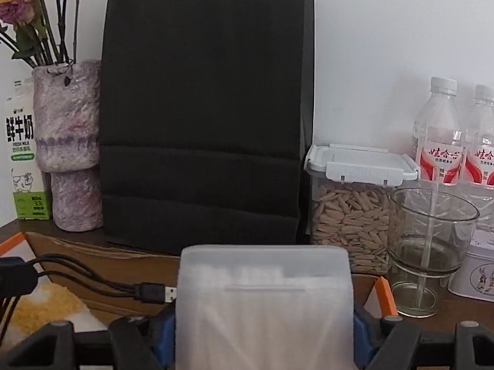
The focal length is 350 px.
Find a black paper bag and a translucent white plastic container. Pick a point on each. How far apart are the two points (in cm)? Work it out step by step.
Black paper bag: at (205, 138), depth ≈ 36.9 cm
Translucent white plastic container: at (265, 317), depth ≈ 10.3 cm
Difference across the image ≈ 13.3 cm
Depth difference = 36.9 − 10.3 = 26.6 cm
Total distance = √(difference across the image² + depth difference²) = √(13.3² + 26.6²) = 29.7 cm
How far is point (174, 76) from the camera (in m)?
0.355
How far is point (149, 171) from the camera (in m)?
0.399
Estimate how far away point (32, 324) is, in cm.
19.3
